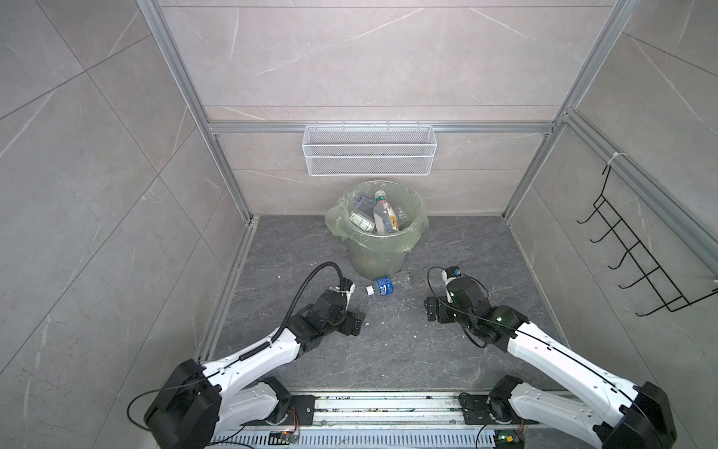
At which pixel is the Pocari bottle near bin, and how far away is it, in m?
(384, 286), 0.938 m
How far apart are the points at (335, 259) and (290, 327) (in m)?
0.495
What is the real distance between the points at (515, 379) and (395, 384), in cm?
31.9
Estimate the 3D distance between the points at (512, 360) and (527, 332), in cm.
39.4
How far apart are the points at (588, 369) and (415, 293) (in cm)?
56.5
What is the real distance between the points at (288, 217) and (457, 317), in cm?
84.5
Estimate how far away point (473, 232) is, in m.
1.174
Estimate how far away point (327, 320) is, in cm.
65.7
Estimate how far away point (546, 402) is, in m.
0.570
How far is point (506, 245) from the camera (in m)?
1.137
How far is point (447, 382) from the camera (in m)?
0.804
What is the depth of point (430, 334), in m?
0.892
